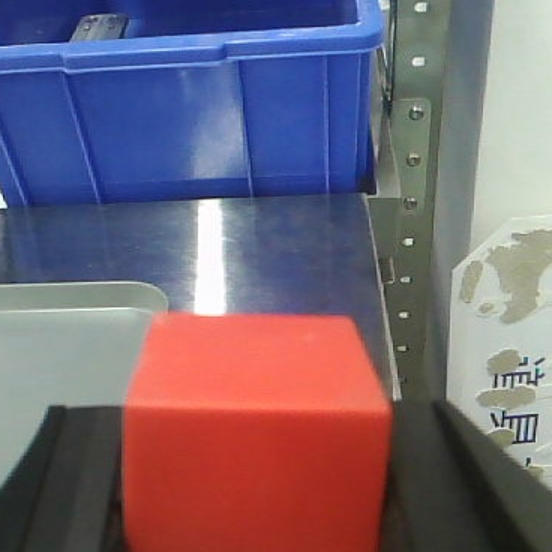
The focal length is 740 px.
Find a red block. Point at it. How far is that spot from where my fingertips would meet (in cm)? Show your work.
Where the fingertips would meet: pixel (249, 437), depth ~ 12.0 cm
Red block: pixel (258, 413), depth ~ 8.6 cm
Ahead = object depth - fingertip depth = 8.6 - 12.0 = -3.4 cm
Right of the fingertips ~ 0.1 cm
Down from the fingertips ~ -1.1 cm
Total distance = sqrt(ahead**2 + right**2 + down**2) = sqrt((-3.4)**2 + 0.1**2 + (-1.1)**2) = 3.6 cm
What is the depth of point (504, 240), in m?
0.830
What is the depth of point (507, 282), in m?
0.847
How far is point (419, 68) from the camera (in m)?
0.681
